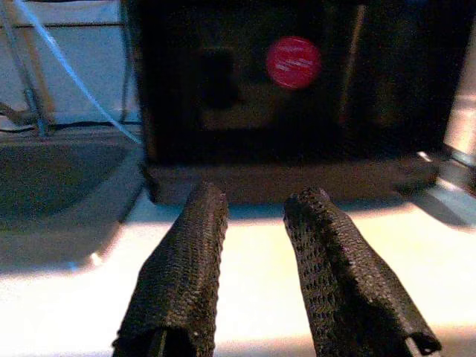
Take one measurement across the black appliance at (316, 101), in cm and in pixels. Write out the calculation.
Real size ~ 29.8 cm
Edge pixels: (140, 101), (452, 101)
Apparent size = 452 - 140 = 312 px
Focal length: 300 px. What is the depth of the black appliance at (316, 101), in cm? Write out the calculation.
Depth = focal length * real size / apparent size = 300 * 29.8 / 312 = 28.7 cm
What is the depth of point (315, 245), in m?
0.077
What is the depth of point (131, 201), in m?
0.308
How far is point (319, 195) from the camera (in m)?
0.089
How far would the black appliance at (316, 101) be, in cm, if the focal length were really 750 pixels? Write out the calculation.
Depth = focal length * real size / apparent size = 750 * 29.8 / 312 = 71.6 cm
